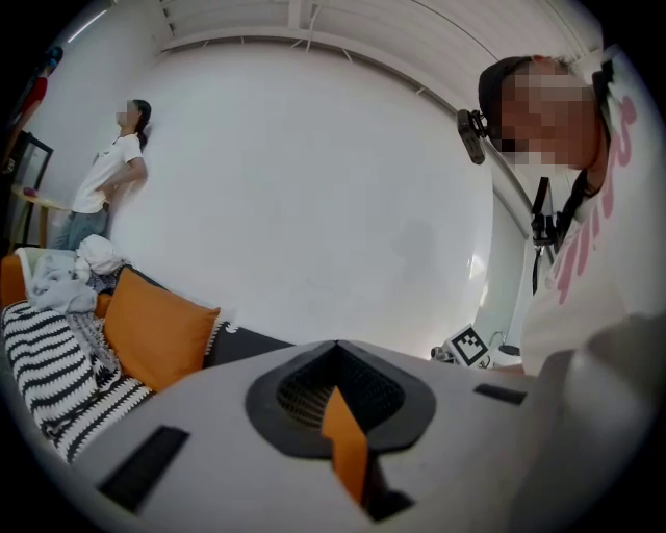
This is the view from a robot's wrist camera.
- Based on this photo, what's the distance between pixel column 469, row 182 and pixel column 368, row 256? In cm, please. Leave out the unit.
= 101.7
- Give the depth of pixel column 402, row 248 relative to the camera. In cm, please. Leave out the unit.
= 72.4
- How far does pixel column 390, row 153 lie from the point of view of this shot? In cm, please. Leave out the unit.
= 72.2
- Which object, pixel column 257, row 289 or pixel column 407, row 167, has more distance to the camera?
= pixel column 407, row 167
